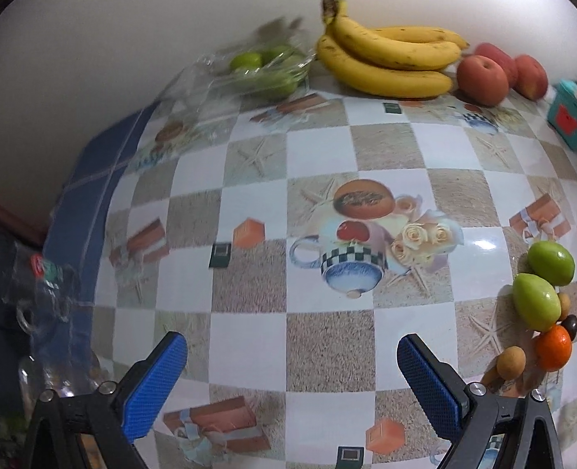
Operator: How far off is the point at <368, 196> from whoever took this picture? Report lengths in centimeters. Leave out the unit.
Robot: 21.2
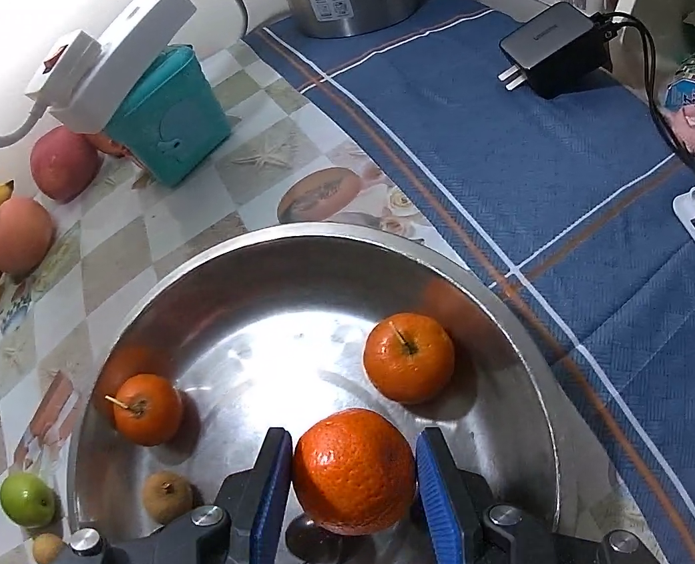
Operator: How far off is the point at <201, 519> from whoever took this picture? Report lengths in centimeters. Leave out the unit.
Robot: 7.0
